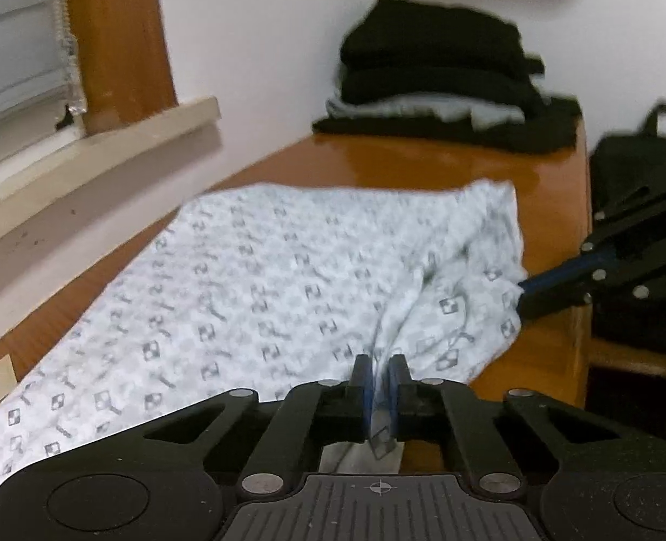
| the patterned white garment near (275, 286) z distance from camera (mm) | 247 |
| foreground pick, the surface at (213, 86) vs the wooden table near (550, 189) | wooden table near (550, 189) |
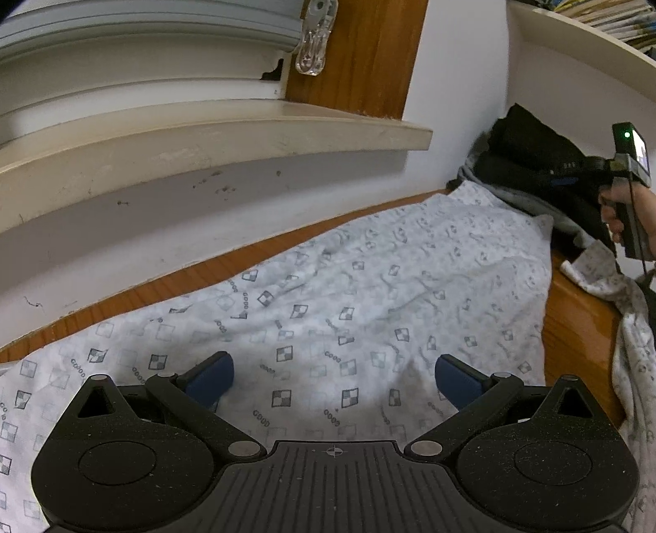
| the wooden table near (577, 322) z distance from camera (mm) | 248 |
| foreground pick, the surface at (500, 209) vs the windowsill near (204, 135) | windowsill near (204, 135) |
